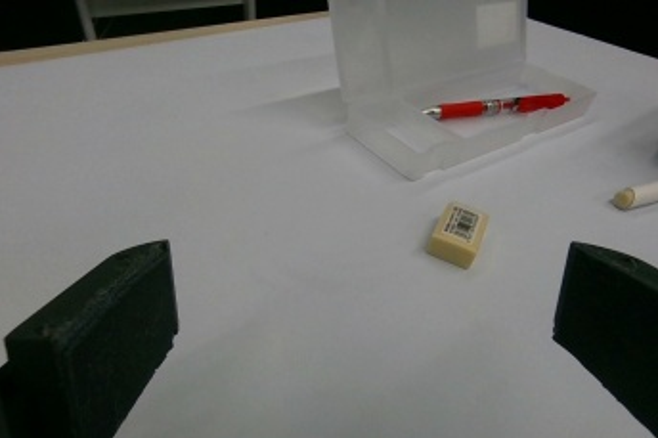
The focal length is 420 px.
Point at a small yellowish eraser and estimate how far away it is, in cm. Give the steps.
Pixel: (454, 243)
Endpoints: (437, 225), (481, 243)
Apparent size = sqrt((481 - 437)**2 + (243 - 225)**2) = 48 px
Actual size ~ 2.3 cm
Distance from the camera = focal length * actual size / apparent size = 420 * 2.3 / 48 = 20.1 cm
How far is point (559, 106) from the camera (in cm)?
32.1
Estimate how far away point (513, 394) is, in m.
0.158
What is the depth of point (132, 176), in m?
0.244
